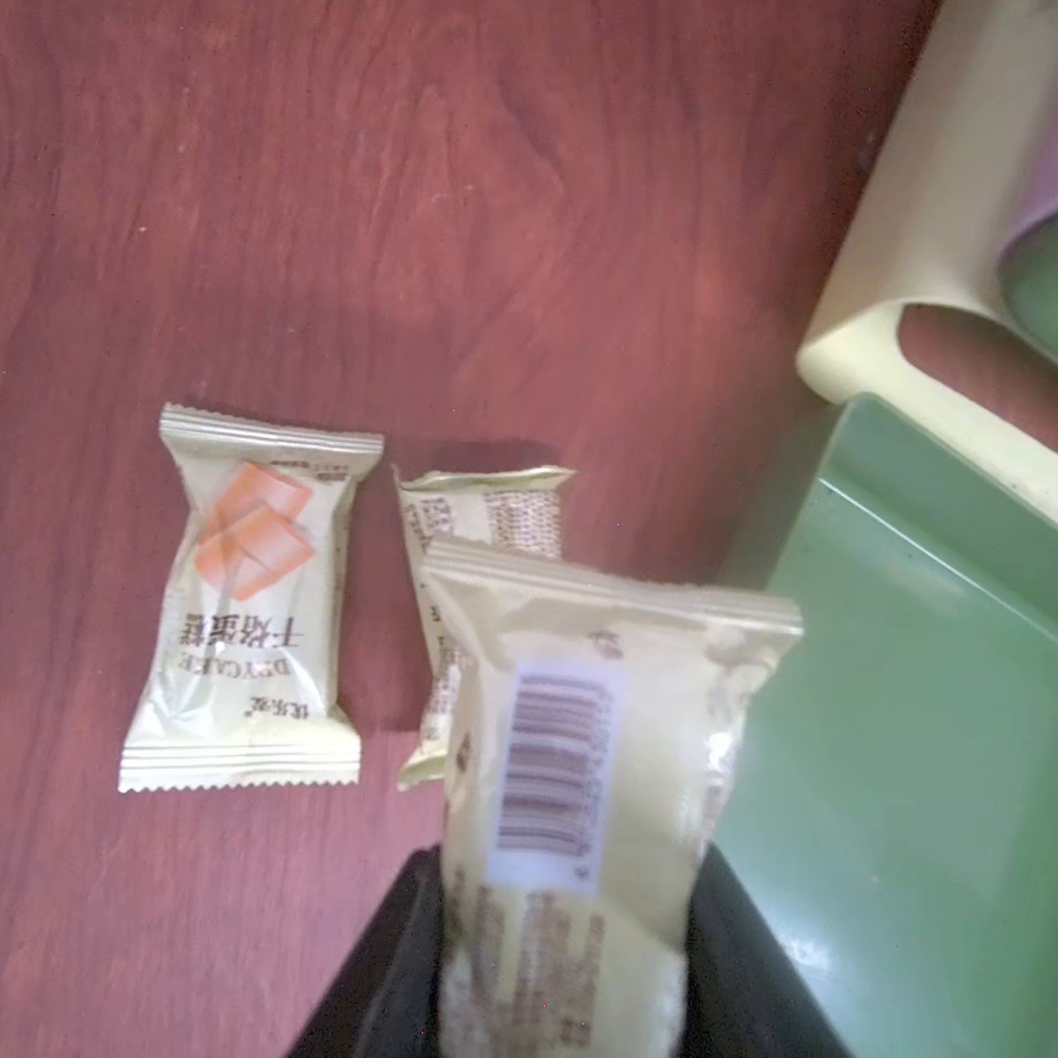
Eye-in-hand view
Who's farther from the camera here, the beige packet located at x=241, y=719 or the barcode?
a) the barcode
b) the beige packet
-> b)
